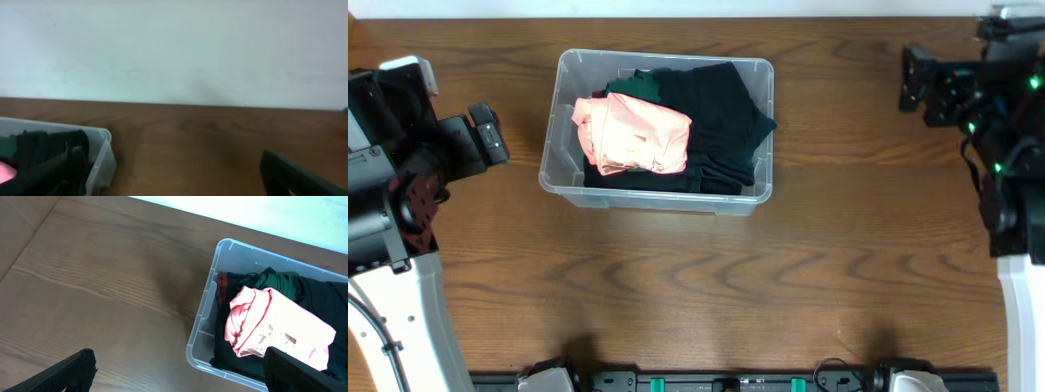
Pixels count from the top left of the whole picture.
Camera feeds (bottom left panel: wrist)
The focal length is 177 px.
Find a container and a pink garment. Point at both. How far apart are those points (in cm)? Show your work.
Container: pixel (204, 343), depth ~ 43.6 cm
Pink garment: pixel (277, 326), depth ~ 29.7 cm
Offset in the image plane ~ 12.0 cm
Depth offset = 43.6 - 29.7 = 13.9 cm
Straight-line distance = sqrt(offset in the image plane**2 + depth offset**2) = sqrt(12.0**2 + 13.9**2) = 18.4 cm
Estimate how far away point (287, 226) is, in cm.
53.1
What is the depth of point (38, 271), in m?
0.477
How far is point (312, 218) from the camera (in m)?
0.491
